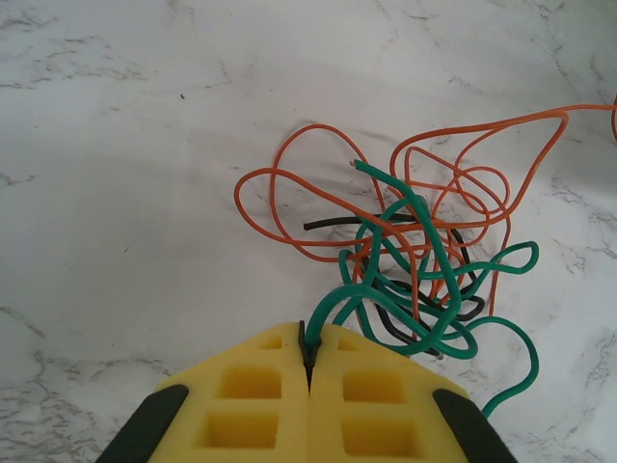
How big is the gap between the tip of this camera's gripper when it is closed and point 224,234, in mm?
76

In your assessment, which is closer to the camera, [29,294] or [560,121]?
[29,294]

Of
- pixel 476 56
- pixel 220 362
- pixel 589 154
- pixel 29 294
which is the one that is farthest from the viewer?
pixel 589 154

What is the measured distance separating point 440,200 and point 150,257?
0.465 feet

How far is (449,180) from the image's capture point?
201 millimetres

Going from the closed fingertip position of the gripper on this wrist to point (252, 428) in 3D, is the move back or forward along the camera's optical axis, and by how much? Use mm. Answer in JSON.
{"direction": "back", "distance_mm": 35}

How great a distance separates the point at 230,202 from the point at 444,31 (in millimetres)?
163

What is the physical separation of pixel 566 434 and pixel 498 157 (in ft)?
0.512

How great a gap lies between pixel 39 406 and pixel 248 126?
131 mm

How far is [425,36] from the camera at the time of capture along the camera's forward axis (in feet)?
0.692

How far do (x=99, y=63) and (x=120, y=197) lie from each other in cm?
5.6

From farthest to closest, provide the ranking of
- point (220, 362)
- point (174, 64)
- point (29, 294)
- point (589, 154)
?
point (589, 154) → point (174, 64) → point (29, 294) → point (220, 362)

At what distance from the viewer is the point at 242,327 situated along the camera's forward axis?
153 millimetres

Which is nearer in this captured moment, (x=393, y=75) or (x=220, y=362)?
(x=220, y=362)

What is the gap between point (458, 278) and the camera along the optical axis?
0.192 meters

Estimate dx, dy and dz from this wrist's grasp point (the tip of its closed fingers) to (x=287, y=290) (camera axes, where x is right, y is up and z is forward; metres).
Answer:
(-0.009, 0.004, 0.067)

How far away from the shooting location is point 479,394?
0.614 feet

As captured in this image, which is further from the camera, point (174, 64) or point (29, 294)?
point (174, 64)

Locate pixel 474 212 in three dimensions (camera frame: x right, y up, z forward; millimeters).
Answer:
(91, 10, 204)

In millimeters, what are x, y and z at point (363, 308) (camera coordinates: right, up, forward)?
(24, -33, 159)

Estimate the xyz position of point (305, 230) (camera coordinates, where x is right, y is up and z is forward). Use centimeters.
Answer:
(-0.1, 0.0, 16.9)

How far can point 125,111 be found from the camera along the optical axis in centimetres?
15.1

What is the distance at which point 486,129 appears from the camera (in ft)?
0.704

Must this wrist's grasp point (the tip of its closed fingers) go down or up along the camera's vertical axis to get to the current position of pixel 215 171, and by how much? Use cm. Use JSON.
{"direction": "up", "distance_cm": 5.5}

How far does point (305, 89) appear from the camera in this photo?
7.08 inches

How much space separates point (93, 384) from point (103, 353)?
11mm

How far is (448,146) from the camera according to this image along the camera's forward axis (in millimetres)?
204
